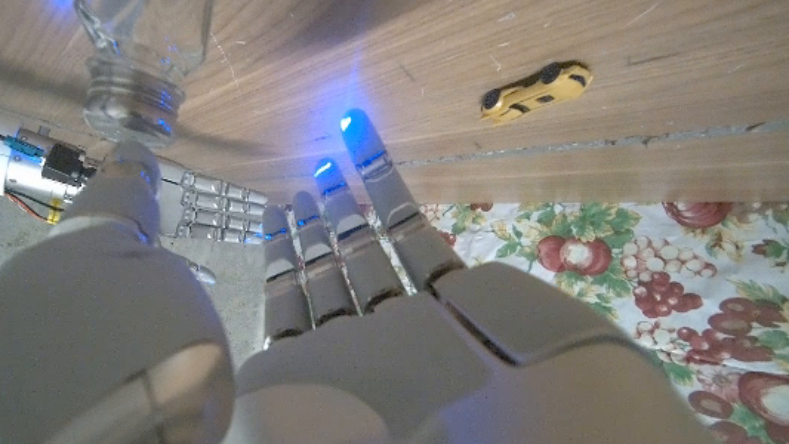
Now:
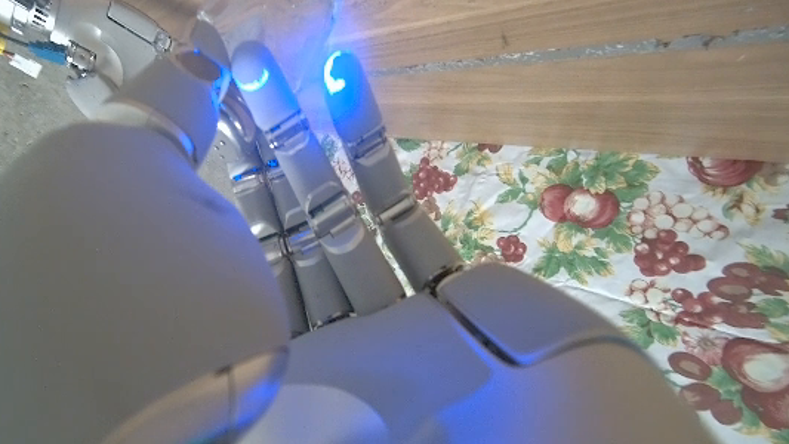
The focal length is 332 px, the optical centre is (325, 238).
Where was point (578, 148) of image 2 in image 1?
[562, 202]
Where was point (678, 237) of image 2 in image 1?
[671, 278]
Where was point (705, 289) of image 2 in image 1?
[707, 326]
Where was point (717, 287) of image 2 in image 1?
[718, 324]
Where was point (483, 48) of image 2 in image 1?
[460, 150]
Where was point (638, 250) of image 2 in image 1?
[637, 293]
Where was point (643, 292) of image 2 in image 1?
[650, 333]
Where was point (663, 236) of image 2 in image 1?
[657, 277]
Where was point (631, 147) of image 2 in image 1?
[610, 198]
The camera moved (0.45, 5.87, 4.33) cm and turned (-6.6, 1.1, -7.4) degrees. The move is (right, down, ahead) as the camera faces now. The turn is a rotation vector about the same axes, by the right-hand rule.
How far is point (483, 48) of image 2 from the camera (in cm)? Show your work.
Match in image 1: (460, 150)
Lens distortion: small, but non-square pixels can throw off triangulation
Depth by eye: about 33.3 cm
